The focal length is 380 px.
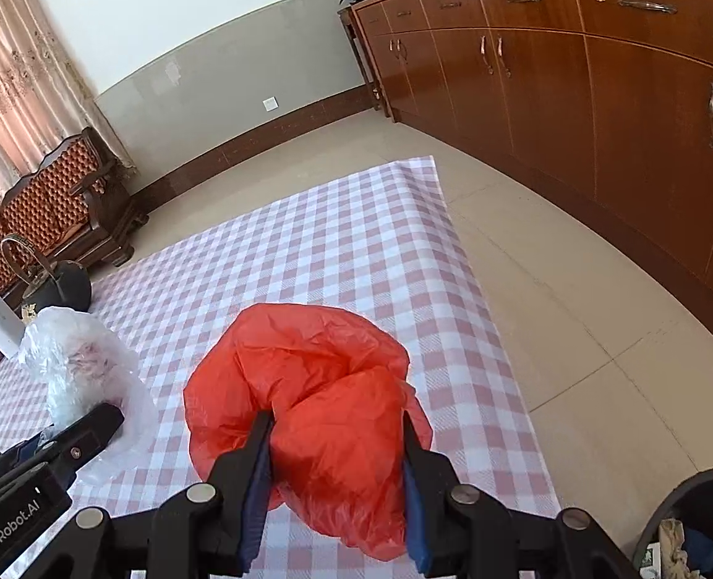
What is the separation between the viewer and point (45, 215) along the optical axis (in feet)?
6.581

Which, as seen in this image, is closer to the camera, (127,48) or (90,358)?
(90,358)

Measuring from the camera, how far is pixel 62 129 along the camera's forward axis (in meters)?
1.904

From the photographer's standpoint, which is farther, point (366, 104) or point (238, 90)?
point (366, 104)

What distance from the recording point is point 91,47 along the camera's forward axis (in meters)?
1.687

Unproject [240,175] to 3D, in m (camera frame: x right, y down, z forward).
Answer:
(-0.737, -0.751, 2.301)

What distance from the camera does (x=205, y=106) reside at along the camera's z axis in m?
2.216

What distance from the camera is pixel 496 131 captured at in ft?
3.883

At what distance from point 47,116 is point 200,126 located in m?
1.187

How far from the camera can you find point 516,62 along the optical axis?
34.34 inches

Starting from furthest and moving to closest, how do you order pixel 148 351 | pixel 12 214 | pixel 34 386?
pixel 12 214
pixel 34 386
pixel 148 351

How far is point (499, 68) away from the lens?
95.7 cm

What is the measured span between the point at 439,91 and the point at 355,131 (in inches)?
34.53

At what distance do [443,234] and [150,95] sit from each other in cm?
254.1

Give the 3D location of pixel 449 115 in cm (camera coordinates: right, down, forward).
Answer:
(39.8, -74.0, 145.7)

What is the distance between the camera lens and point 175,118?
219.3 cm

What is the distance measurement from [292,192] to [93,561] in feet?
5.979

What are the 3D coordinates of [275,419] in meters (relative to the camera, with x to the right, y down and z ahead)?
(-0.023, 0.037, 0.103)

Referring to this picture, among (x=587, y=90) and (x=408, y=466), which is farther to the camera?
(x=587, y=90)

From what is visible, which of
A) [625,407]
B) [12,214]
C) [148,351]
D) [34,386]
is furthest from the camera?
[12,214]

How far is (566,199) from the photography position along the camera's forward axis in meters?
0.992

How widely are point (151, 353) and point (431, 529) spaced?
37.4cm

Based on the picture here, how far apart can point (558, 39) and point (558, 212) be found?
0.536m
